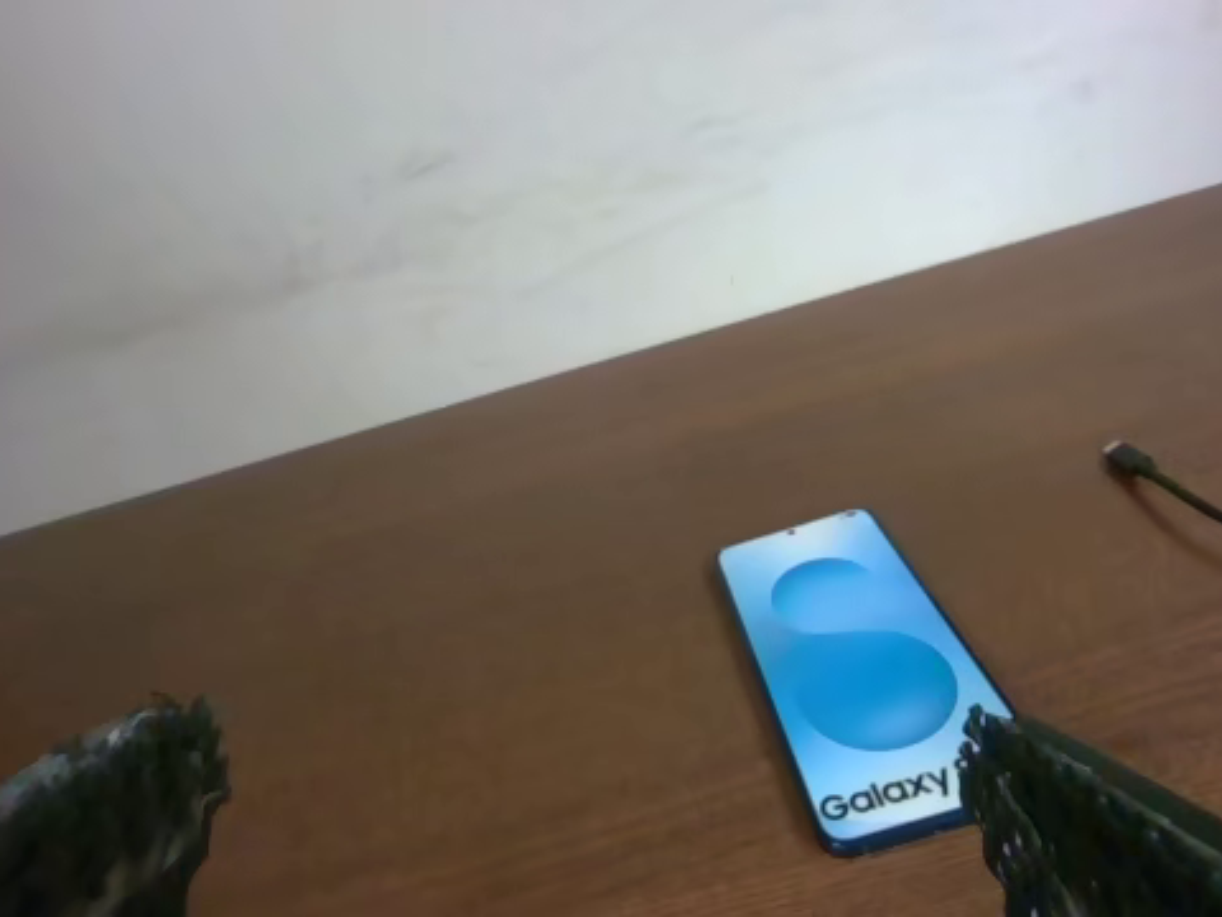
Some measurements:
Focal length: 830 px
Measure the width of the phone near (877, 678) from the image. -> 7.4cm
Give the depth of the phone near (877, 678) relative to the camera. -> 29.9cm
